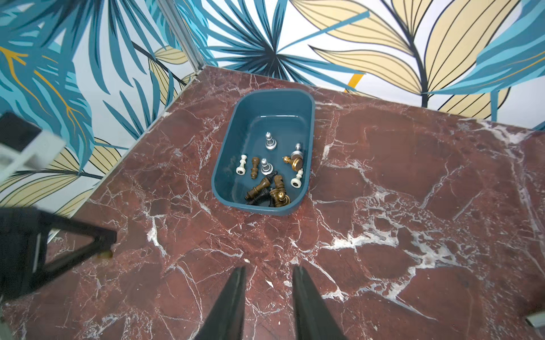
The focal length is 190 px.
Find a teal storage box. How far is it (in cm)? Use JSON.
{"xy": [275, 111], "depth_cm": 44.3}
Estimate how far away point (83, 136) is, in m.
0.480
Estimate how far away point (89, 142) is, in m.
0.494
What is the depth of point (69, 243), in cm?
40.8
